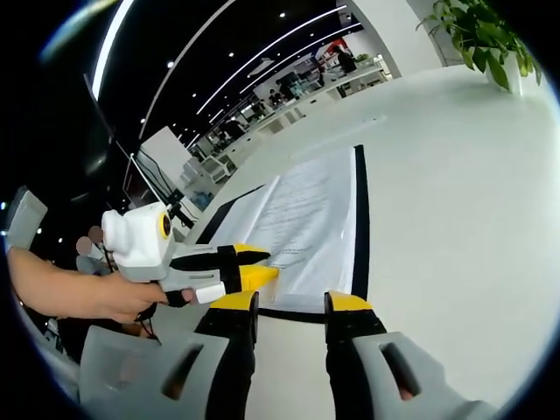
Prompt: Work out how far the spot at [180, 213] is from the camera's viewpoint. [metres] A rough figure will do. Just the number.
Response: 0.74

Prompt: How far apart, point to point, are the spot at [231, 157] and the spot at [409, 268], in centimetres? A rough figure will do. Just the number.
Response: 314

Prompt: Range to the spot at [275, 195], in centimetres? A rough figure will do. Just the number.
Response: 36

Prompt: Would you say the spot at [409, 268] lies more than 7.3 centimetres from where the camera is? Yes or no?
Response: yes

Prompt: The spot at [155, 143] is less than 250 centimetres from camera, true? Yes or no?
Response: no

